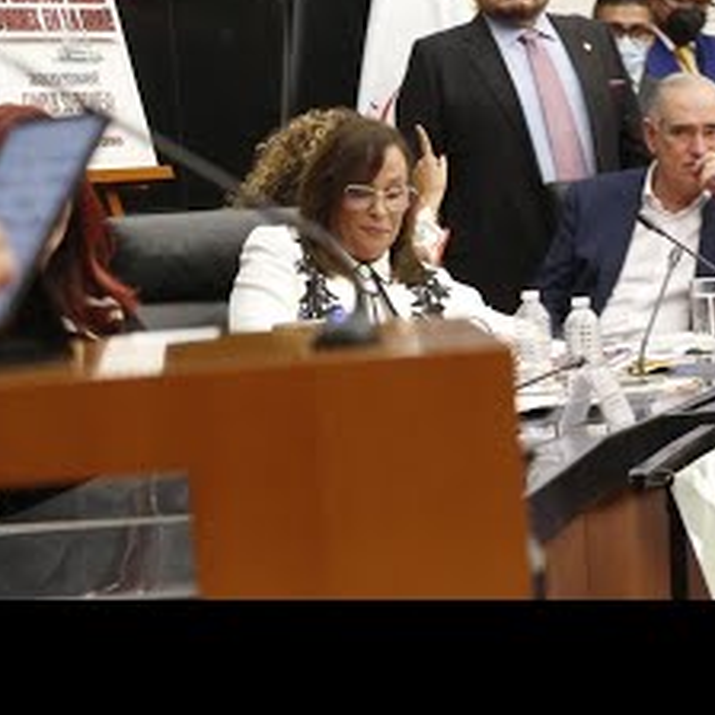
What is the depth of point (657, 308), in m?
5.17
